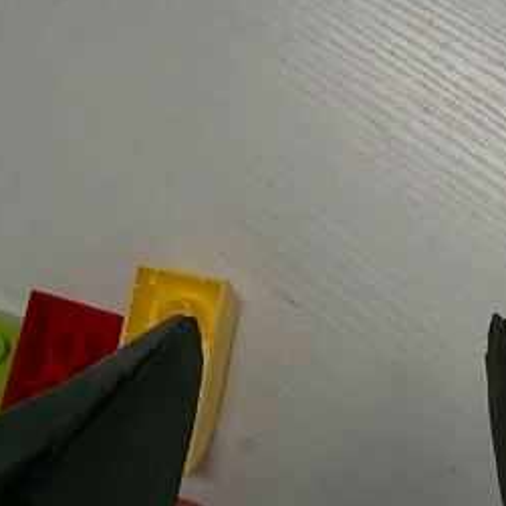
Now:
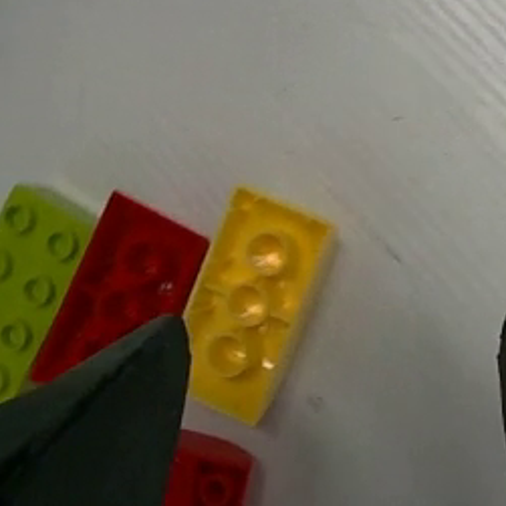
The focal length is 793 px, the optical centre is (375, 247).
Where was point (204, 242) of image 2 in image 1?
[118, 320]
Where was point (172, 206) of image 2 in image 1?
[89, 296]
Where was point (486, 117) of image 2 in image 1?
[345, 166]
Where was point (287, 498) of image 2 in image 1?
out of view
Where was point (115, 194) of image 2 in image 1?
[35, 292]
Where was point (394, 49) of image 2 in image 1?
[256, 124]
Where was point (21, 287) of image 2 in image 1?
out of view
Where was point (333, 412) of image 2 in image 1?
[263, 450]
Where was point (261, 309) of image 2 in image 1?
hidden
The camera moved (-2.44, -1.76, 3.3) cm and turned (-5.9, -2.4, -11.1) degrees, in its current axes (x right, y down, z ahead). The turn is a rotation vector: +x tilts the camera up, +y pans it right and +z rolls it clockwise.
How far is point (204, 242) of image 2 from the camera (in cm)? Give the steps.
In image 1: (118, 320)
Lens distortion: small
Corrected for the turn = (118, 320) rotated by (5.9, 2.4, 11.1) degrees = (153, 191)
Disparity in x = 153 - 204 = -51 px
Pixels from centre = 153 - 375 = -222 px
Depth = (focal length * move right - pixels from centre * move ahead) / disparity = (793 * (-2.44) - (-222) * 3.3) / (-51) = (-1934.92 - (-732.6)) / (-51) = -1202.32 / (-51) = 23.6 cm
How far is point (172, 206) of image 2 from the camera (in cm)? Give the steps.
In image 1: (89, 296)
Lens distortion: small
Corrected for the turn = (89, 296) rotated by (5.9, 2.4, 11.1) degrees = (129, 162)
Disparity in y = 162 - 206 = -44 px
Pixels from centre = 162 - 247 = -85 px
Depth = (focal length * move down - pixels from centre * move ahead) / disparity = (793 * (-1.76) - (-85) * 3.3) / (-44) = (-1395.68 - (-280.5)) / (-44) = -1115.18 / (-44) = 25.3 cm
